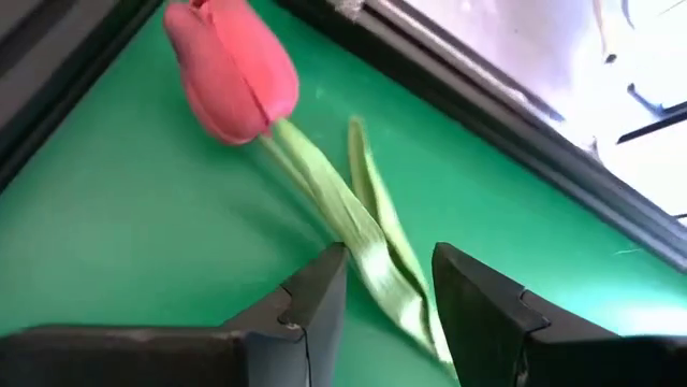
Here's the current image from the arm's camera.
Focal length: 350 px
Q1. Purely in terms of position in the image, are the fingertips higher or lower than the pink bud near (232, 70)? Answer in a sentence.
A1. In the image, the fingertips appear lower than the pink bud near (232, 70).

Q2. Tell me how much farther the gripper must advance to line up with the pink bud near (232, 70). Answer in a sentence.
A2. The approach-axis offset between the TCP and the pink bud near (232, 70) is 27 millimeters.

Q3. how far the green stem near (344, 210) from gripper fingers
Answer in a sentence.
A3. From the end effector fingertips to the green stem near (344, 210) it is 35 millimeters.

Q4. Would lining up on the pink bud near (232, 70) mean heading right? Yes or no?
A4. No.

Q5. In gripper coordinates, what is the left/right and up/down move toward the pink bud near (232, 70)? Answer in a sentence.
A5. The alignment correction needed for the pink bud near (232, 70) in the gripper's own frame is 49 millimeters to the left and 56 millimeters up.

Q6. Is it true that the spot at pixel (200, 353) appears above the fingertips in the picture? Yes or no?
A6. No.

